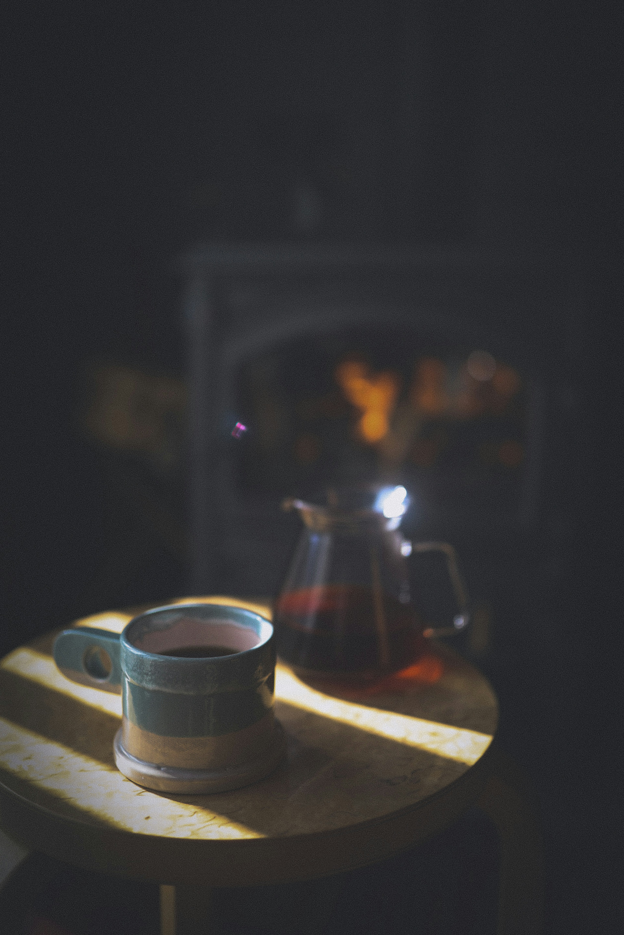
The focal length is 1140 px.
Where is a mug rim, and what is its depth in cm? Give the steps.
Position in the image: (202, 607)
Edges: (120, 637), (273, 629)
Size in pixels = sqrt((273 - 120)^2 + (637 - 629)^2) = 153 px
Physical size ≈ 8.9 cm
Depth = focal length * physical size / size in pixels = 1140 * 8.9 / 153 = 66.3 cm
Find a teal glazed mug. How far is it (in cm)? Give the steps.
Position in the image: (186, 695)
Edges: (72, 627), (280, 758)
Size in pixels = sqrt((280 - 72)^2 + (758 - 627)^2) = 246 px
Physical size ≈ 13.6 cm
Depth = focal length * physical size / size in pixels = 1140 * 13.6 / 246 = 63.0 cm
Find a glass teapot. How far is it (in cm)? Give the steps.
Position in the image: (356, 589)
Edges: (343, 679), (369, 488)
Size in pixels = sqrt((369 - 343)^2 + (679 - 488)^2) = 193 px
Physical size ≈ 12.9 cm
Depth = focal length * physical size / size in pixels = 1140 * 12.9 / 193 = 76.2 cm
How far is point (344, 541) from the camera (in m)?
0.765
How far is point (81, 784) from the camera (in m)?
0.635
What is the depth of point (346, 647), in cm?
73.9
